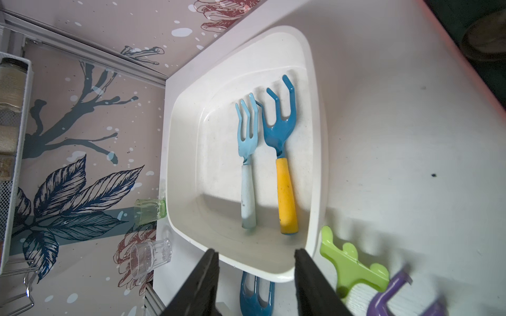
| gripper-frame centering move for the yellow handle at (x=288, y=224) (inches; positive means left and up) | (-2, -4) |
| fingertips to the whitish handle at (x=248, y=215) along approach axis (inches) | 6 |
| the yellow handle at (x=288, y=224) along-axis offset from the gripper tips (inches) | 5 |
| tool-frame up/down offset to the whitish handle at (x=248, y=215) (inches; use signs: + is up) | -5 |
